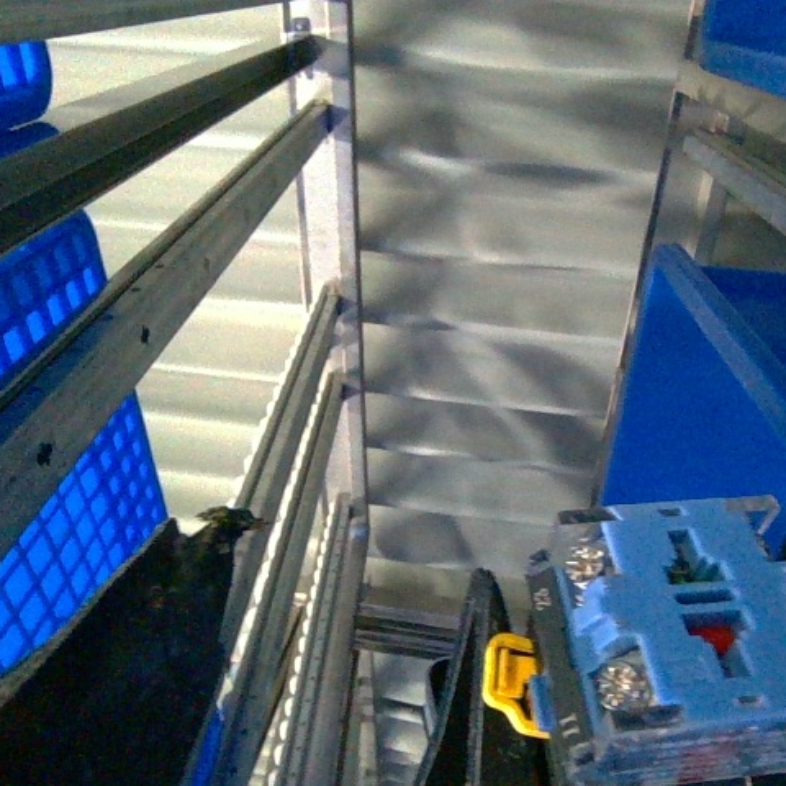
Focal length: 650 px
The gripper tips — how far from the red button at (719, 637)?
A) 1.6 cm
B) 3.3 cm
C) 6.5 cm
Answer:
B
